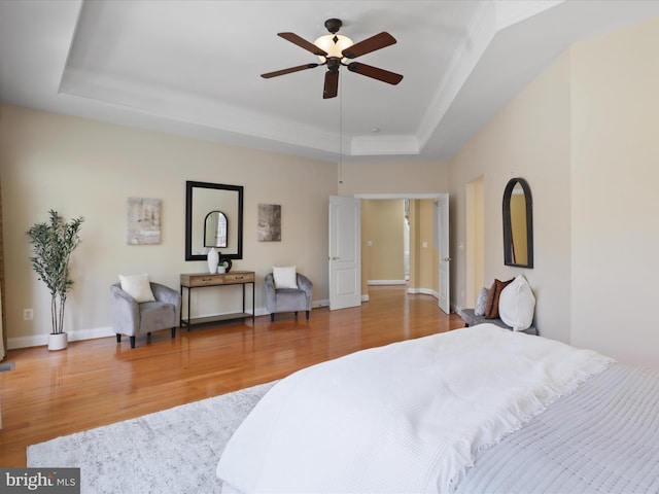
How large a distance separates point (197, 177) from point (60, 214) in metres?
1.76

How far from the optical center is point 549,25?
8.79ft

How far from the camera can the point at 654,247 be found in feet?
8.55

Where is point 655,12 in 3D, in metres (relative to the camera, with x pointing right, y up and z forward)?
(2.26, 1.62, 2.57)

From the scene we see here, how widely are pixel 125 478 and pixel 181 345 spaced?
2.58 metres

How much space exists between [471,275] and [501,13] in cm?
400

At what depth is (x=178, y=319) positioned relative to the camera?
4.91 meters

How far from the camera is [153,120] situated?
471cm

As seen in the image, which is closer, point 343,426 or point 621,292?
point 343,426

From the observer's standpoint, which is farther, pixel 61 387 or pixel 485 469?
pixel 61 387

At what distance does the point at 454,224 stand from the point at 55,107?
6.07 metres

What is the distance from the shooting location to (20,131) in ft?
13.9

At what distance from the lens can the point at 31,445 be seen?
2.22 m

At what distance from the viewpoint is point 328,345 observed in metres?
4.45

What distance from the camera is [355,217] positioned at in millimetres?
6988

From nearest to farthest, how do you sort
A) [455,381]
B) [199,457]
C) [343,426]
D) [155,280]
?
[343,426] < [455,381] < [199,457] < [155,280]

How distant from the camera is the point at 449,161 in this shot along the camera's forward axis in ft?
22.8

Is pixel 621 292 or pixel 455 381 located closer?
pixel 455 381

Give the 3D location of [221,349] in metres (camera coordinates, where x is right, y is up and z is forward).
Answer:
(-1.22, -1.16, 4.21)

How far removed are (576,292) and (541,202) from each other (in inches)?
37.3

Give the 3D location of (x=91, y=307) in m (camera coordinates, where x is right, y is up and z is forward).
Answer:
(-2.98, -0.75, 4.64)

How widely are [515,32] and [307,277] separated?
485cm

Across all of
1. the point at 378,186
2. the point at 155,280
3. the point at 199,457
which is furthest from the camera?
the point at 378,186
